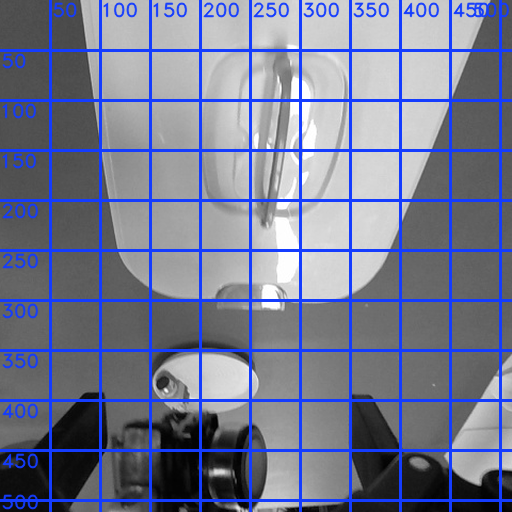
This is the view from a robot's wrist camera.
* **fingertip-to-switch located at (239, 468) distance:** 0.053 m
